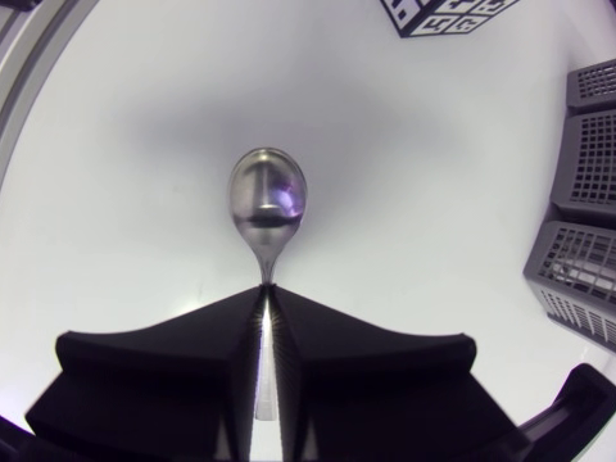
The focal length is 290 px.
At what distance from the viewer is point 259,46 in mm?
121

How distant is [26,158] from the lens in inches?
4.09

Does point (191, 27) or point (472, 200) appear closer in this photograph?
point (191, 27)

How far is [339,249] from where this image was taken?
142 millimetres

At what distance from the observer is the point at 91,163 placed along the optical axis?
11.4 cm

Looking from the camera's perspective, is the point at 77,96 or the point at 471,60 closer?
the point at 77,96

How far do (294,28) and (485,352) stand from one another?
0.245 m

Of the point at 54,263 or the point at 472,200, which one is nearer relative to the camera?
the point at 54,263

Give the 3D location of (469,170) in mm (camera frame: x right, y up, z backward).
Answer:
(96, 34, -150)

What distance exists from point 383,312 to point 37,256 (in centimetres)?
20.0

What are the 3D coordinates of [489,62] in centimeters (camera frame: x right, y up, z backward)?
(12.8, 11.0, -14.5)

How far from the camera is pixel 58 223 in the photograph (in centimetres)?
11.4

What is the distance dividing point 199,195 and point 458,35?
186 millimetres

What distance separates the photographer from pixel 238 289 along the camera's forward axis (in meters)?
0.137

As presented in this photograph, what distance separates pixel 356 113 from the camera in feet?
0.441

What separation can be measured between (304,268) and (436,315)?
0.291ft

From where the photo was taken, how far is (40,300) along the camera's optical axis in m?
0.117
